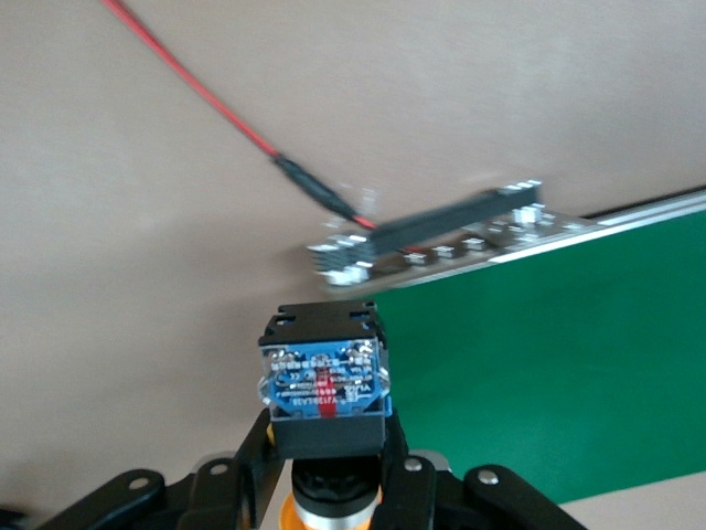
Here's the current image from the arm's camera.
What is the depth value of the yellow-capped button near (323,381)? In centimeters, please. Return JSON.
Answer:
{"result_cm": 11.9}
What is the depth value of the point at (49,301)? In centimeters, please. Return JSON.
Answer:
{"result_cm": 26.6}
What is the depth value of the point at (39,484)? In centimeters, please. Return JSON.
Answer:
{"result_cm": 30.0}
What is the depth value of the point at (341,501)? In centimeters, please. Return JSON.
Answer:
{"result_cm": 12.4}
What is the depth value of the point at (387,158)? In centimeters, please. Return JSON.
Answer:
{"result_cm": 25.3}
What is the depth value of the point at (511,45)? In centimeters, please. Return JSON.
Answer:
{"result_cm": 23.9}
